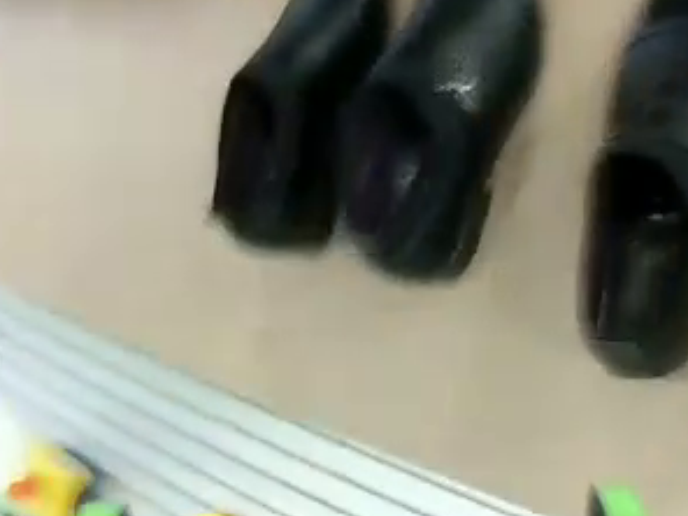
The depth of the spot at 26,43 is 89 centimetres.
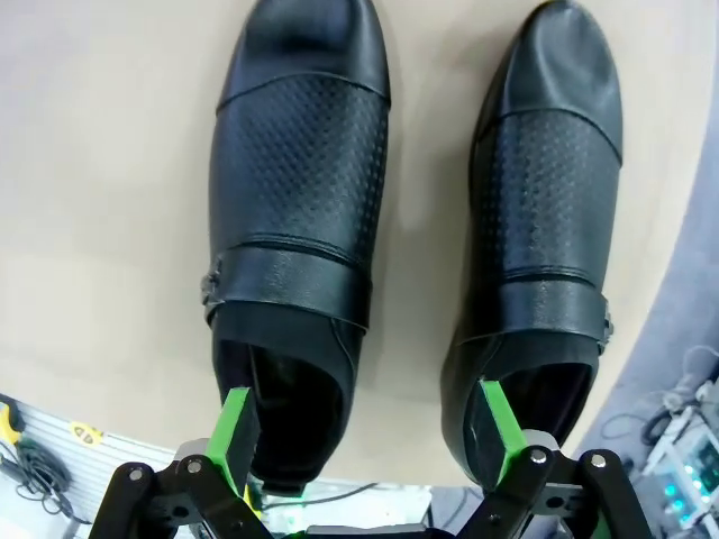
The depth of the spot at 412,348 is 27 centimetres.
